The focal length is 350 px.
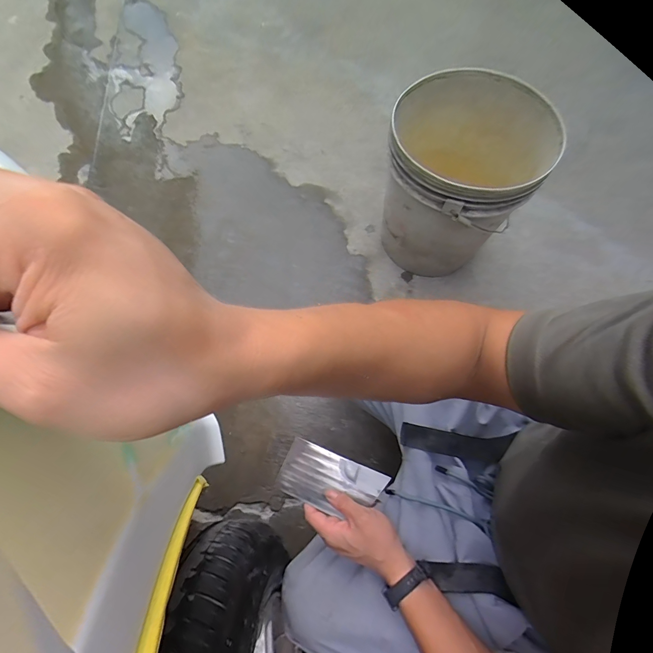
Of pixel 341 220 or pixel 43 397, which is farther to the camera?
pixel 341 220

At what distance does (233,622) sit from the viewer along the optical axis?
0.314 metres

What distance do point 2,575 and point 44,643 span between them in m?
0.031

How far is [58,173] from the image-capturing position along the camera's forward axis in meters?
1.057

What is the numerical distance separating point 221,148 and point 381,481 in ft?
3.310

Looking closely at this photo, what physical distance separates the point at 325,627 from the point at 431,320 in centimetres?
44.2

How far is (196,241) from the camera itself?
0.983 metres

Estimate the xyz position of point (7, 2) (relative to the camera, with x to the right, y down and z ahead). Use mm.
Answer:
(-1137, -1153, 1264)

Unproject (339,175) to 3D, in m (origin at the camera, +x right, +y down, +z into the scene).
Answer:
(0.038, -0.450, 1.055)

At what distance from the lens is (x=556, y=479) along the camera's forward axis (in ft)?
0.981

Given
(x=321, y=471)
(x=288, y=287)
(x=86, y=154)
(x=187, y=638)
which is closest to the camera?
(x=187, y=638)

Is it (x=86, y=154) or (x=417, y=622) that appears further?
(x=86, y=154)

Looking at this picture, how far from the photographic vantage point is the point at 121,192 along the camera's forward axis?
1.040 m

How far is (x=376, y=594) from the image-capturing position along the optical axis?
0.448 meters

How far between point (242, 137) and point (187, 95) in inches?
10.09

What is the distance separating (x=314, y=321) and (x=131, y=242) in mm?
97

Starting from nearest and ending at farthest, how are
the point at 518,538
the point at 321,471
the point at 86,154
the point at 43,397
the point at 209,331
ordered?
the point at 43,397, the point at 209,331, the point at 518,538, the point at 321,471, the point at 86,154

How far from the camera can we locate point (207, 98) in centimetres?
112.3

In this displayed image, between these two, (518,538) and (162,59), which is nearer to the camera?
(518,538)

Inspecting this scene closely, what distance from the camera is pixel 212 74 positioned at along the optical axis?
1168 millimetres

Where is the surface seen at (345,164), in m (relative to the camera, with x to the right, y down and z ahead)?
(0.056, -0.483, 1.060)

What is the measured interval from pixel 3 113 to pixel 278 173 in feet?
3.085

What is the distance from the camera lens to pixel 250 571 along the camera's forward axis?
38.2 centimetres
